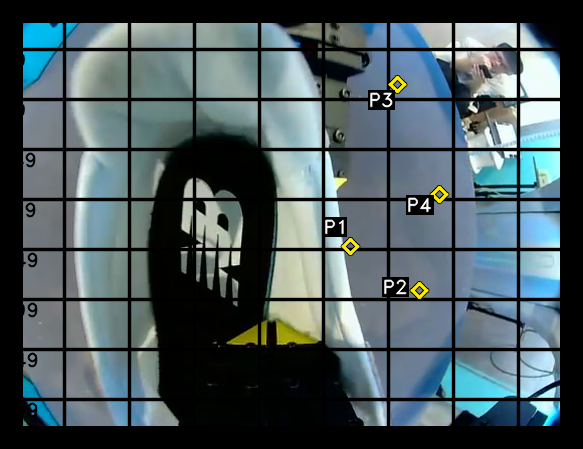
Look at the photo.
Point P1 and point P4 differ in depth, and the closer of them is point P1.
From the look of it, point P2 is 7 in from the camera.
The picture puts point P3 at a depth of 8 in.
